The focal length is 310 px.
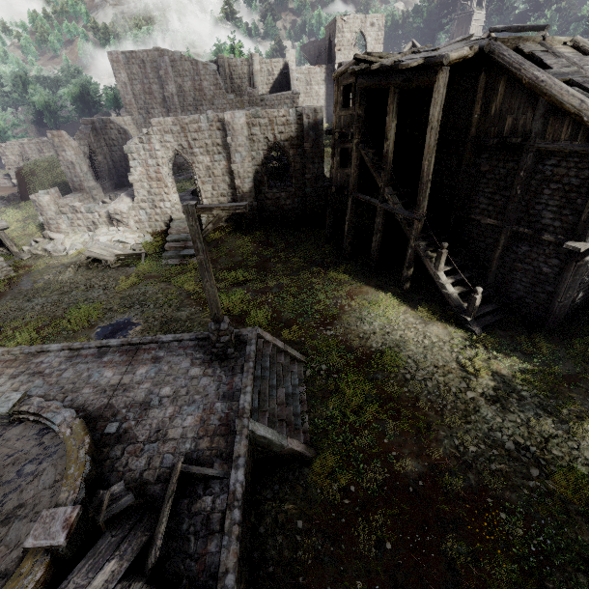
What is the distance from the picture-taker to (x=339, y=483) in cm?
788

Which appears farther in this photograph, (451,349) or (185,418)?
(451,349)

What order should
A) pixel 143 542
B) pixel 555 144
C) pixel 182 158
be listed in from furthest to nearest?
1. pixel 182 158
2. pixel 555 144
3. pixel 143 542

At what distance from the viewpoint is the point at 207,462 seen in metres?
7.00

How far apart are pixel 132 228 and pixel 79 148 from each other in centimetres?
879

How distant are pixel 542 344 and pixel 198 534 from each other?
12262mm

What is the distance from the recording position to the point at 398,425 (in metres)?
9.06

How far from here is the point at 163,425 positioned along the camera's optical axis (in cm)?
791

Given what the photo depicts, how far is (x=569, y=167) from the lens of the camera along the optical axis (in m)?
9.88

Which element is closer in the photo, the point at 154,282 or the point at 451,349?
the point at 451,349

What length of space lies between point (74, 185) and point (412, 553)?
31786 mm

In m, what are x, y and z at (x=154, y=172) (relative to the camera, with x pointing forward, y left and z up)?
(21.42, 9.61, 8.42)

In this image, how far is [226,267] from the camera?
774 inches

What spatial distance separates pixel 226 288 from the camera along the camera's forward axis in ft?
55.0

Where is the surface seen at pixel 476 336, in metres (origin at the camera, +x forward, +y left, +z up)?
(12.07, -7.17, -1.66)

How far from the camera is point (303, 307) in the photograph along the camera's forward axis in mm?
14444

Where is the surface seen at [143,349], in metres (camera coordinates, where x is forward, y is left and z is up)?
(10.45, 5.06, -1.83)

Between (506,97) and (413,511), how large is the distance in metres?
13.6

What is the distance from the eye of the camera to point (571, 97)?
933 cm

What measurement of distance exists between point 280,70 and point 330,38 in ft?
25.1

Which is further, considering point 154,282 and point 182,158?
point 182,158

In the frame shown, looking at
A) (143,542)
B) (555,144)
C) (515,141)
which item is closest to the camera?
(143,542)

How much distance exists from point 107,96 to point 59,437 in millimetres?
92821
